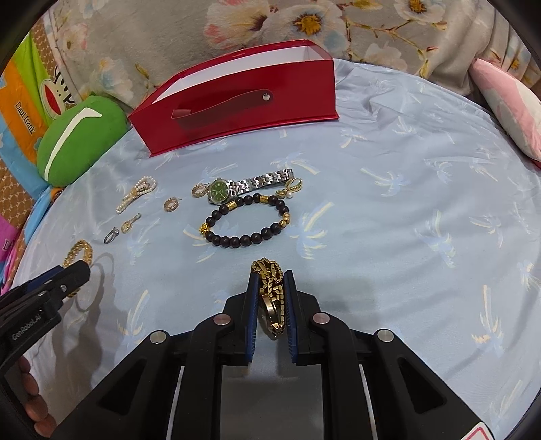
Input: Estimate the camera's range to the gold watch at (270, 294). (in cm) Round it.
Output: 11cm
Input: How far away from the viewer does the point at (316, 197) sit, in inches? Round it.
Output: 7in
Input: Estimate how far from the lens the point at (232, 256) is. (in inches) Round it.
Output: 6in
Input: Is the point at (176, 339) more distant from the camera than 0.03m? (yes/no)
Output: yes
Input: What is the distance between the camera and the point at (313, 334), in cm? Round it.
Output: 7cm
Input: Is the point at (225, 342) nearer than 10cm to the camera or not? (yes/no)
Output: yes
